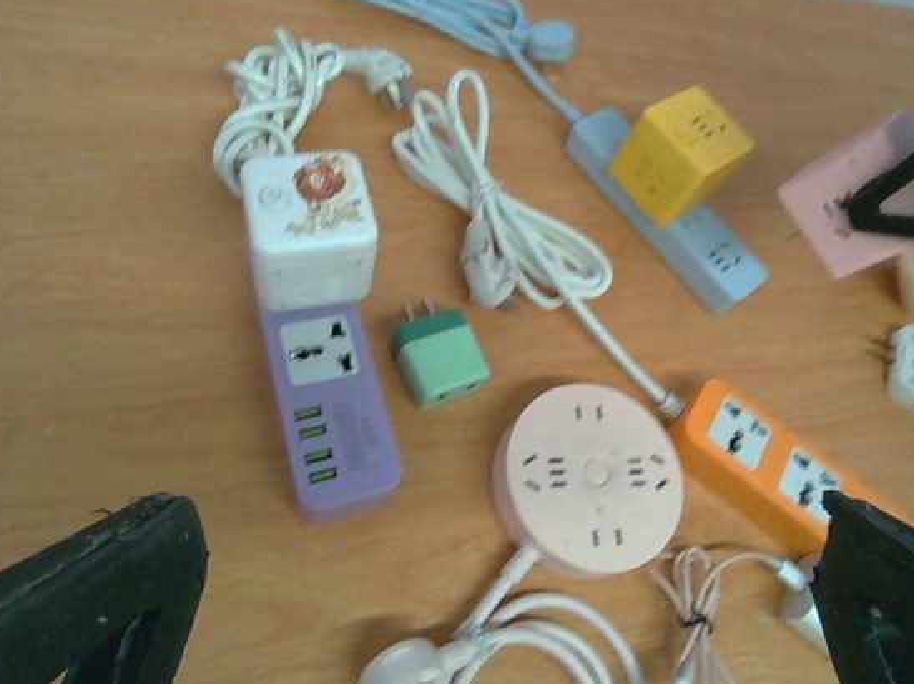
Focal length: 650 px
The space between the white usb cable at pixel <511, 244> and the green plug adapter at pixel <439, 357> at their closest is 19mm.
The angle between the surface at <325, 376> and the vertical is 89 degrees.
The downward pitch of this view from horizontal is 61 degrees.
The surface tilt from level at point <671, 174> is 88 degrees.
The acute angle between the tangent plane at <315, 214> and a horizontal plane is 1 degree.
